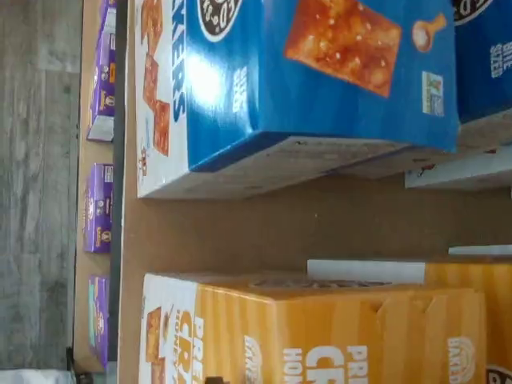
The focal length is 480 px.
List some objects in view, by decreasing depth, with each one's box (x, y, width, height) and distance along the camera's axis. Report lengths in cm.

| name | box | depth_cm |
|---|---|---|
| purple box | [88, 276, 21, 94] | 78.1 |
| purple box | [87, 26, 29, 116] | 76.7 |
| purple box | [84, 164, 30, 89] | 75.1 |
| yellow cracker box | [308, 258, 204, 126] | 21.3 |
| blue cracker box | [453, 0, 59, 123] | 21.0 |
| blue cracker box | [134, 0, 324, 198] | 15.4 |
| yellow cracker box | [139, 274, 347, 110] | 15.2 |

